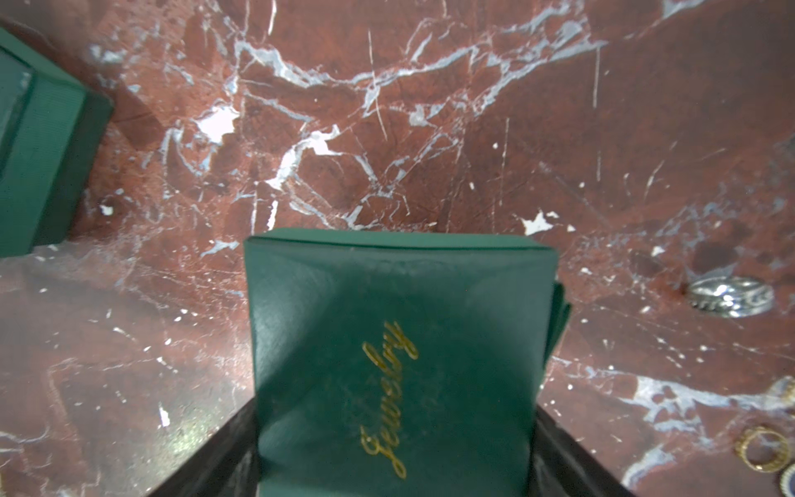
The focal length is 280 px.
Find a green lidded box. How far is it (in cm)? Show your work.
Location: (387, 279)
Edges: (253, 362), (545, 362)
Apparent size = 545 - 253 = 292 px
Physical size ~ 8.1 cm
Distance from the camera = focal length * physical size / apparent size = 280 * 8.1 / 292 = 7.8 cm
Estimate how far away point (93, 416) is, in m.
0.169
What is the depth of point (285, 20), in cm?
12.7
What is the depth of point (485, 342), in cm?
7.5
